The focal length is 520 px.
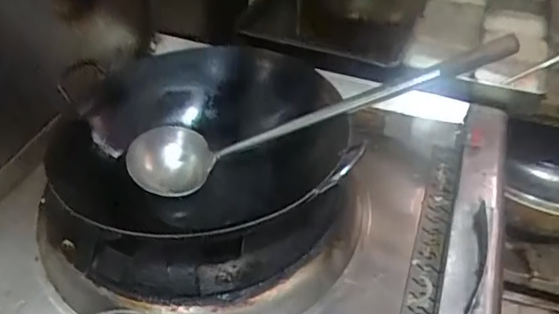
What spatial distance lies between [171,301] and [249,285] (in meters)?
0.103

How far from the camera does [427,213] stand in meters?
0.888

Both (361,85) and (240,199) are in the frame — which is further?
(361,85)

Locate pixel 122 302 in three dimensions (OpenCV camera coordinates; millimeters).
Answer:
(-207, 191, 679)

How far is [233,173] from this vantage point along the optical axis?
80.3 cm

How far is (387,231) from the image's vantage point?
90.7 cm

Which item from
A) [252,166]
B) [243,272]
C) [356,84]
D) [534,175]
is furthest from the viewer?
[534,175]

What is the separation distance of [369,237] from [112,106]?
0.479 m

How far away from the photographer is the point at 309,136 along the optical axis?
2.526 feet

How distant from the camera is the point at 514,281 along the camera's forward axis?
1656 millimetres

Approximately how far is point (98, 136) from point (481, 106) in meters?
0.799

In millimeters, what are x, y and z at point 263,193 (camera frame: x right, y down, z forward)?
(-26, 59, 831)

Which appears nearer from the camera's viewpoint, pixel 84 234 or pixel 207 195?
pixel 84 234

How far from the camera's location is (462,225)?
0.810m

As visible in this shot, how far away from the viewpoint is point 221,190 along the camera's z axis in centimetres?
81.3

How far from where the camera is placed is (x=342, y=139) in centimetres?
78.5

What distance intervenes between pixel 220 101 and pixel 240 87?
0.072m

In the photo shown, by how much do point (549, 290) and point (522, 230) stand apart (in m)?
0.212

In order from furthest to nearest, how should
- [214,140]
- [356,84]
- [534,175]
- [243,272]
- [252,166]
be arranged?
[534,175] > [356,84] > [214,140] > [252,166] > [243,272]

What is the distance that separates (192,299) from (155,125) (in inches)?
12.71

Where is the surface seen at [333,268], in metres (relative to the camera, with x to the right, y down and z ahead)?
(0.083, 0.171, 0.792)

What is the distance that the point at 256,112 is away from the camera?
91.1cm

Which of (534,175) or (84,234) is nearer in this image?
(84,234)
